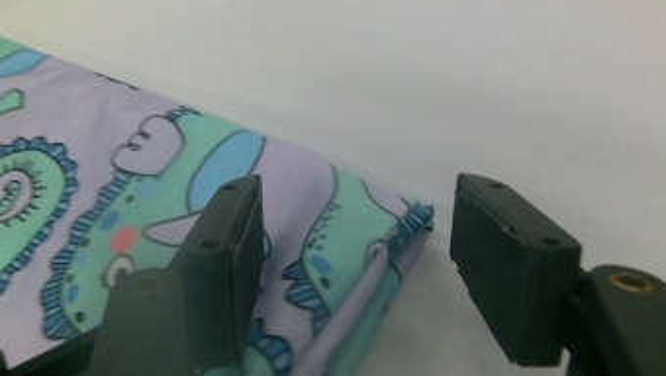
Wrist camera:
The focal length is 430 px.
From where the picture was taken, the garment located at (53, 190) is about 12.0 centimetres away.
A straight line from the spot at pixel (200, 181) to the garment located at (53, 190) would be 4.6 centimetres long.
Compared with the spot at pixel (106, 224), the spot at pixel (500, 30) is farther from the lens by 6.7 centimetres.
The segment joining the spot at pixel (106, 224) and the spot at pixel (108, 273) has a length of 1.5 centimetres.
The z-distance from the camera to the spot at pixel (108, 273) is 9.7 centimetres.
